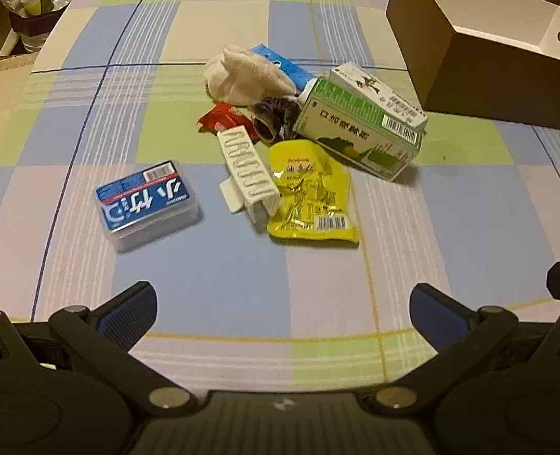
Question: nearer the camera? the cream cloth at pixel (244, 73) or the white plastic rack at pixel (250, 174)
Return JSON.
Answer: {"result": "white plastic rack"}

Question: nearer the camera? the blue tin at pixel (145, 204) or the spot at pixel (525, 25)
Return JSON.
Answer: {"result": "blue tin at pixel (145, 204)"}

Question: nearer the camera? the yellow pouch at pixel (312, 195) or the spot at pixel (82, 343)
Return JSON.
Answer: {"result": "spot at pixel (82, 343)"}

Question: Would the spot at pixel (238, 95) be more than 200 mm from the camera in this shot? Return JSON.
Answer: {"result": true}

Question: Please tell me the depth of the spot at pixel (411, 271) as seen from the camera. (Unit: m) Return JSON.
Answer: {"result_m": 0.334}

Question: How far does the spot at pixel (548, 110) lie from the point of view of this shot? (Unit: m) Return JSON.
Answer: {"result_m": 0.428}

